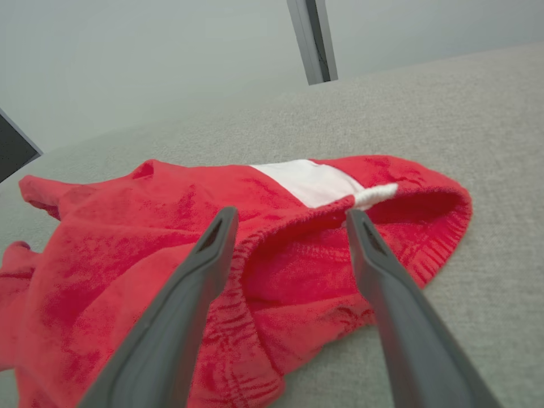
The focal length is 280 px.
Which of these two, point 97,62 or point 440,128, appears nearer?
point 440,128

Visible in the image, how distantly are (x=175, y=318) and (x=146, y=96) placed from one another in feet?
2.694

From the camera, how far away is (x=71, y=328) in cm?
14.3

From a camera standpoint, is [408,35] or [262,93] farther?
[262,93]

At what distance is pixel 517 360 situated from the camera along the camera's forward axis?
9.1cm

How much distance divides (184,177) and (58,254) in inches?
3.33

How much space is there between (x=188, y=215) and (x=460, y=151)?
180mm

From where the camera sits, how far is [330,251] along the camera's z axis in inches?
5.48

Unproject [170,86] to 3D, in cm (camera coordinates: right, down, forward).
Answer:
(-25.9, -30.1, 72.4)

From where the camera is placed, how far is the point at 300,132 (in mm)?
252

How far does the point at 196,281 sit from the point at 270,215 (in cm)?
8.2

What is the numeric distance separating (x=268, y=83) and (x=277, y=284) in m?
0.619

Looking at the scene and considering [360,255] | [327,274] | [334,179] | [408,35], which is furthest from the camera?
[408,35]

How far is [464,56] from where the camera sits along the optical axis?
0.289m

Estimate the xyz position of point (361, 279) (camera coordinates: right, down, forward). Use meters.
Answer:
(0.028, 0.023, 0.084)

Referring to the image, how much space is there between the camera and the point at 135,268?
0.491 ft

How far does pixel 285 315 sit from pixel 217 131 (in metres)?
0.246

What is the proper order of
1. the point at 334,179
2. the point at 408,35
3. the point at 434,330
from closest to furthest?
the point at 434,330 → the point at 334,179 → the point at 408,35

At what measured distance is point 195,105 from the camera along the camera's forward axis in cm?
74.0

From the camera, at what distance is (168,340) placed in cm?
6.3

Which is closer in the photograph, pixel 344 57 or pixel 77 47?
pixel 344 57

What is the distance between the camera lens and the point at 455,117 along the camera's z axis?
196mm

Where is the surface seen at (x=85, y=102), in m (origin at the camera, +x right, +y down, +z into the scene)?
(-0.529, -0.290, 0.817)
